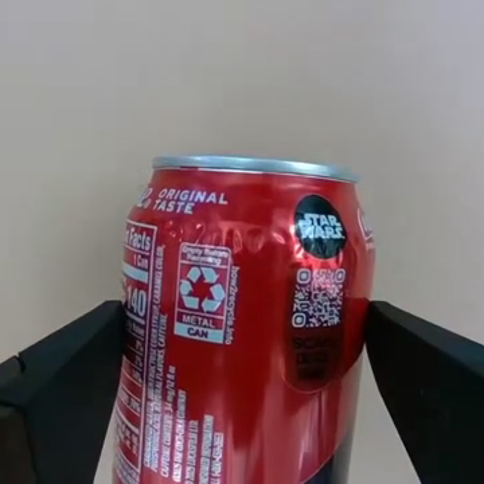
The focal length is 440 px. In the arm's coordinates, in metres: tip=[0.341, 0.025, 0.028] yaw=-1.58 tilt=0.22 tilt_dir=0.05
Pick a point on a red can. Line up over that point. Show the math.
Red can: at (250, 248)
Going straight down, the gripper lands at: (245, 321)
Offset right in the picture ≈ -0.001 m
Offset up in the picture ≈ 0.022 m
Picture right, in the arm's axes = (cos(yaw), sin(yaw)) = (cos(-1.58), sin(-1.58)) = (-0.009, -1.000)
Picture up, in the arm's axes = (-sin(yaw), cos(yaw)) = (1.000, -0.009)
Move = offset right × picture right + offset up × picture up = -0.001 × (-0.009, -1.000) + 0.022 × (1.000, -0.009) = (0.022, 0.001) m
Target = tip + move = (0.341, 0.025) + (0.022, 0.001) = (0.363, 0.026) m
Length of the move = √(0.022² + 0.001²) = 0.022 m
Already lined up (within 0.02 m)? 0.022 ≥ 0.02, so no
